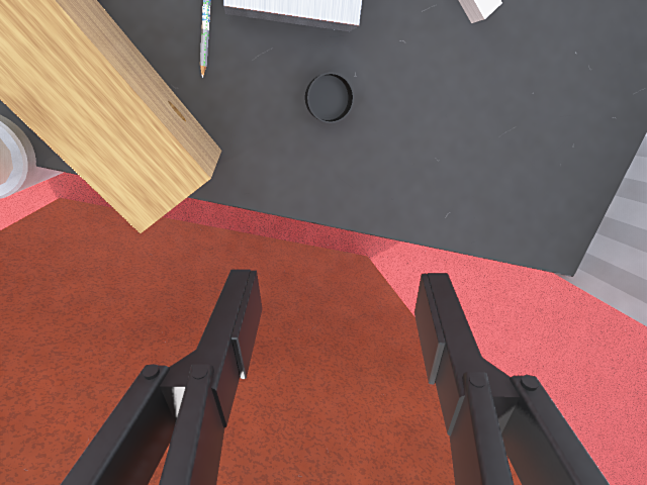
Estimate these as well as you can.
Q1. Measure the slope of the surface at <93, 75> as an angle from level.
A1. Roughly 0°.

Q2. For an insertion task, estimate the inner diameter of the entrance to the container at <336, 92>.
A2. Roughly 49 millimeters.

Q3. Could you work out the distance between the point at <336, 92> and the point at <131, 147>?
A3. Roughly 245 millimeters.

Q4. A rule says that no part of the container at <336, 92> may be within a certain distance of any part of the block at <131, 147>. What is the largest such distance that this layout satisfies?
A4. Roughly 109 millimeters.

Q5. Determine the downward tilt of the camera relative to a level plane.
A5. Roughly 67°.

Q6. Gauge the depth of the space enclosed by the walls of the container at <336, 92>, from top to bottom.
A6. Roughly 18 millimeters.

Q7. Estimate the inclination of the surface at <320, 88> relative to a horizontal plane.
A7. Roughly 0°.

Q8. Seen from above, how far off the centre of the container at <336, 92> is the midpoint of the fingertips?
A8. Roughly 96 millimeters.

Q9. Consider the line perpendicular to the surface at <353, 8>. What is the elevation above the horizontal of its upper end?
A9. Roughly 90°.

